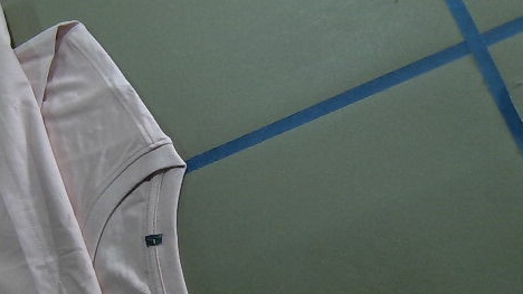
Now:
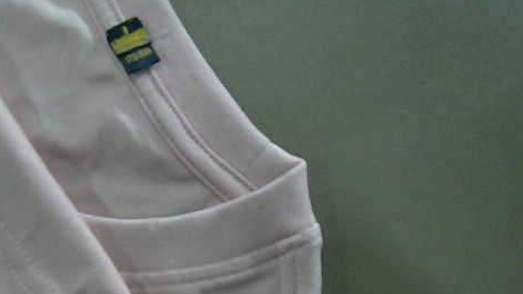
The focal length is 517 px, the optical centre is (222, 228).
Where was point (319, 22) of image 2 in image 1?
out of view
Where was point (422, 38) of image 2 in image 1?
out of view
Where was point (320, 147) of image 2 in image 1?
out of view
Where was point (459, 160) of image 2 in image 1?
out of view
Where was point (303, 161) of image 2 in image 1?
out of view
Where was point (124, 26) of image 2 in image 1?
out of view
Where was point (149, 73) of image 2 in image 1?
out of view
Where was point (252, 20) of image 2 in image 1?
out of view
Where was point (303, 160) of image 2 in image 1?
out of view
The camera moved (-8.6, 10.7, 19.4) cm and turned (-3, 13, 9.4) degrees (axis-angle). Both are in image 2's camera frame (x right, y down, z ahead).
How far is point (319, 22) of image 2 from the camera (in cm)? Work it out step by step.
Same point in image 1: out of view, so can't triangulate
Depth by eye ≈ 16.3 cm
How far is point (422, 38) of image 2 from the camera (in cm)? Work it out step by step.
Same point in image 1: out of view, so can't triangulate
Depth by eye ≈ 16.1 cm
